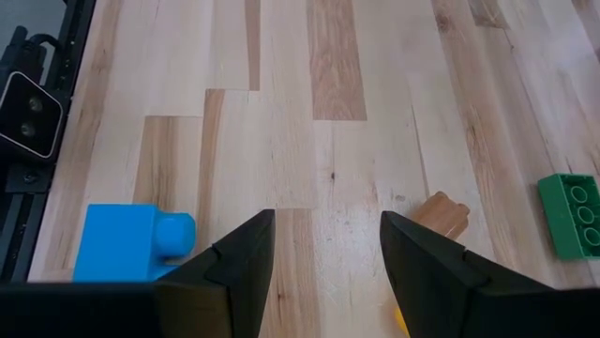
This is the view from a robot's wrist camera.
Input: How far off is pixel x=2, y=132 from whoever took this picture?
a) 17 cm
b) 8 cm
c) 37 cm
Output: a
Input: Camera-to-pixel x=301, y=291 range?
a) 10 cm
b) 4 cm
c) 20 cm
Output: c
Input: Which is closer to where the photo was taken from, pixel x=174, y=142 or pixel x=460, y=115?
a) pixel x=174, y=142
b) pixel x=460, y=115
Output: a
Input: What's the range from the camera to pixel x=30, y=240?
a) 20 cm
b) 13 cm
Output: a
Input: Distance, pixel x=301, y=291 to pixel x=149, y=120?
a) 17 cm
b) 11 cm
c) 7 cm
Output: a
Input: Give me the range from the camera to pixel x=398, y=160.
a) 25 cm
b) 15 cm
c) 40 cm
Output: a
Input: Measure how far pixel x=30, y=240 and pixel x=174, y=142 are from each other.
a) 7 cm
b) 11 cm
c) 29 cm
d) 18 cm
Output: b
